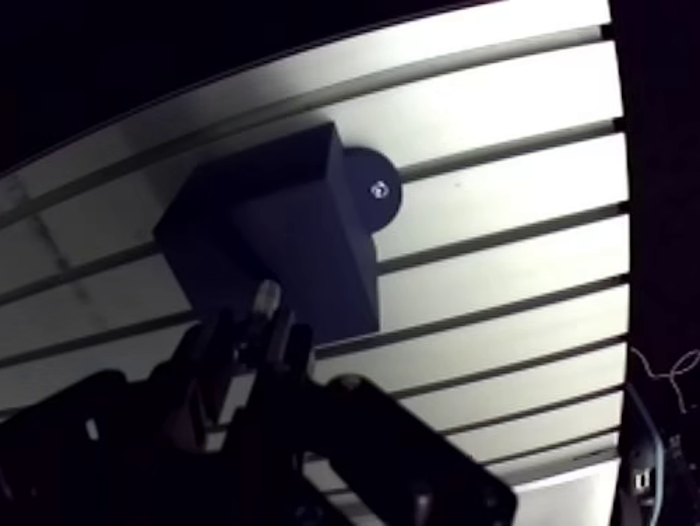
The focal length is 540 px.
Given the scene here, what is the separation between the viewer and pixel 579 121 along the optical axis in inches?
9.73

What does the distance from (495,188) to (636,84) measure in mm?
1192

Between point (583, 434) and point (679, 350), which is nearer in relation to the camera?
point (583, 434)

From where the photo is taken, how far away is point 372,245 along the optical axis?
0.887ft

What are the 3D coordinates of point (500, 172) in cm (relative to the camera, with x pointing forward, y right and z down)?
(26.5, 7.7, -4.6)

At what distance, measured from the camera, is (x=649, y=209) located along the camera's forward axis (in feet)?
4.45

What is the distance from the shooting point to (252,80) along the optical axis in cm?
24.1

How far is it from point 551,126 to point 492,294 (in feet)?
0.34

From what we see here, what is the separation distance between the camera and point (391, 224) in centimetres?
28.1

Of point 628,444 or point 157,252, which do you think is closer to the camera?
point 157,252

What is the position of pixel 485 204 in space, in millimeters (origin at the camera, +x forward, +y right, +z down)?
(275, 71, -31)

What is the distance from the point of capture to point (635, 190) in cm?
133.2

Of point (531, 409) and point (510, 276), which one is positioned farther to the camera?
point (531, 409)

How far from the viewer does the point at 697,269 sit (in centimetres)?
145.6

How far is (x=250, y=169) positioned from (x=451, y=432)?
25.0cm

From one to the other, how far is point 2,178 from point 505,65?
0.28 m

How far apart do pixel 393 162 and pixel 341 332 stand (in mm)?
89

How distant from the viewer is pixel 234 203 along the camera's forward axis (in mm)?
201

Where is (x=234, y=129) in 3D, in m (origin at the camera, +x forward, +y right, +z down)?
(0.259, -0.058, -0.067)

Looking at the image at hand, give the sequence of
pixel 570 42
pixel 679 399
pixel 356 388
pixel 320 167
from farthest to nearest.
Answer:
pixel 679 399, pixel 570 42, pixel 320 167, pixel 356 388

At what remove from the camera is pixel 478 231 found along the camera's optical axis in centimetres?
28.3

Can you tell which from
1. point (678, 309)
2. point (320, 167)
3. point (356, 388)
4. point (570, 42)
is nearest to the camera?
point (356, 388)

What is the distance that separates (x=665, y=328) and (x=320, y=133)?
68.45 inches
